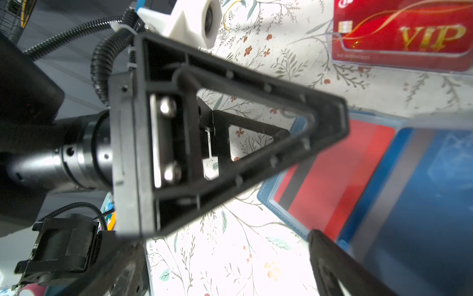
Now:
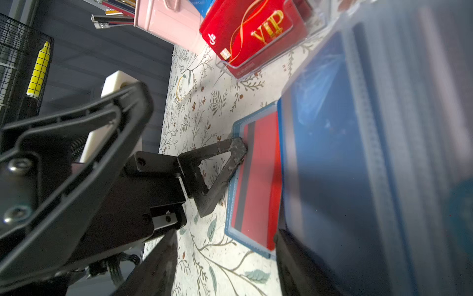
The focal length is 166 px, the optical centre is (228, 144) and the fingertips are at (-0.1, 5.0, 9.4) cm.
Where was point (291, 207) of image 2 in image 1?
[359, 234]
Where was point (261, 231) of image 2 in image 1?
[313, 222]
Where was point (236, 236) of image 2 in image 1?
[274, 207]
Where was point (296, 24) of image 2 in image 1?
[468, 54]
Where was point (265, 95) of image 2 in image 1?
[363, 100]
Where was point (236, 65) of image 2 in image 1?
[348, 47]
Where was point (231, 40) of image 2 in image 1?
[368, 18]
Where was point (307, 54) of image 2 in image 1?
[445, 92]
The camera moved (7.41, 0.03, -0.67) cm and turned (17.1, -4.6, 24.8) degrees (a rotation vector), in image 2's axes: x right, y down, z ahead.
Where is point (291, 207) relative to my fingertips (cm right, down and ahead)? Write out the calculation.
In image 1: (359, 234)
Lens distortion: small
Without the rotation = (359, 234) rotated by (-17.1, 4.6, -24.8) degrees = (456, 230)
Disparity in x = 456 − 291 = 165 px
Pixels from centre = 456 − 228 = 228 px
Depth = (focal length × move right − pixels from centre × move ahead) ÷ disparity = (166 × 7.41 − 228 × (-0.67)) ÷ 165 = (1230.06 − (-152.76)) ÷ 165 = 1382.82 ÷ 165 = 8.4 cm
Right of the camera ≈ 3.2 cm
Down from the camera ≈ 3.0 cm
From the fingertips = (right, down, depth) − fingertips = (3.2, 3.0, 8.4) − (-0.1, 5.0, 9.4) = (3.3, -2.0, -1.0) cm
Is that point where the fingertips would close? no
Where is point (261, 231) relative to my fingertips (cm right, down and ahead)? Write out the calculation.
In image 1: (313, 222)
Lens distortion: small
Without the rotation = (313, 222) rotated by (-17.1, 4.6, -24.8) degrees = (391, 238)
Disparity in x = 391 − 261 = 130 px
Pixels from centre = 391 − 228 = 163 px
Depth = (focal length × move right − pixels from centre × move ahead) ÷ disparity = (166 × 7.41 − 163 × (-0.67)) ÷ 130 = (1230.06 − (-109.21)) ÷ 130 = 1339.27 ÷ 130 = 10.3 cm
Right of the camera ≈ 2.1 cm
Down from the camera ≈ 5.0 cm
From the fingertips = (right, down, depth) − fingertips = (2.1, 5.0, 10.3) − (-0.1, 5.0, 9.4) = (2.2, 0.0, 0.9) cm
Is that point where the fingertips would close? maybe
